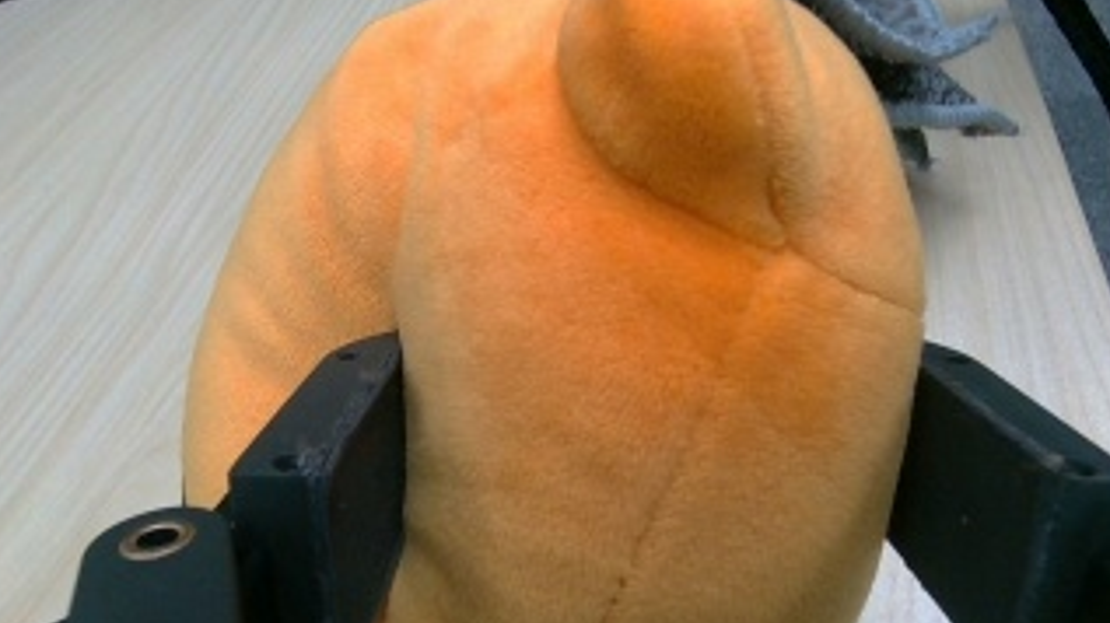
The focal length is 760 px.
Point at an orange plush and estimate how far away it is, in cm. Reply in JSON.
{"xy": [583, 187], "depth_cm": 7.5}
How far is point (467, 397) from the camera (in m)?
0.08
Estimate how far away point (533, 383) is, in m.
0.07
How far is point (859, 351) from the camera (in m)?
0.07
